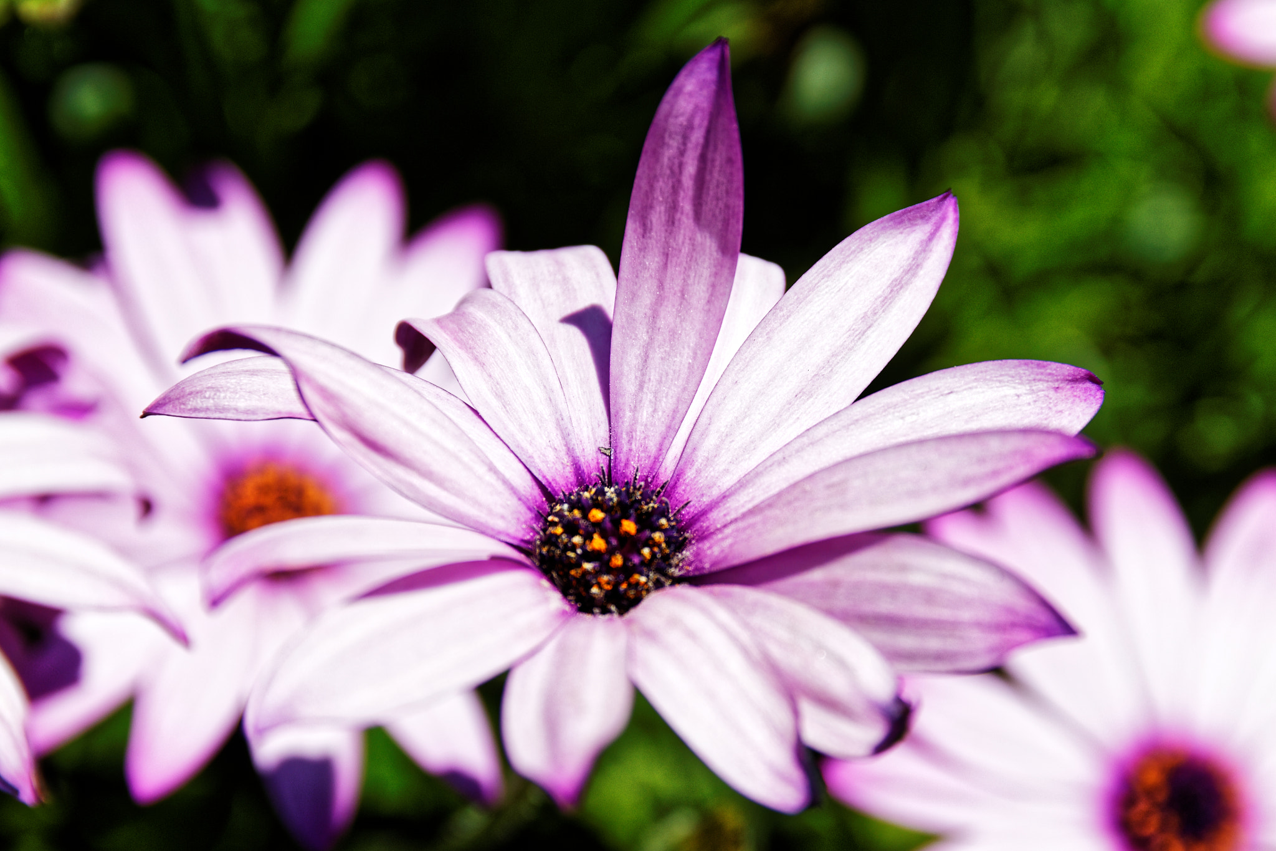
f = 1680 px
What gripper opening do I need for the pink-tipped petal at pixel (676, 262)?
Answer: 0.7cm
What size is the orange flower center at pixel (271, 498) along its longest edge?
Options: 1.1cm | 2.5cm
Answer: 1.1cm
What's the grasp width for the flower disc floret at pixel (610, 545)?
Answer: 1.1cm
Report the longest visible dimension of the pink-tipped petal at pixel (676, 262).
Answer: 2.9cm
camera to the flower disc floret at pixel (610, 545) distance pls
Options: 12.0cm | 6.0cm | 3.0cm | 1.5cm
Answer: 12.0cm
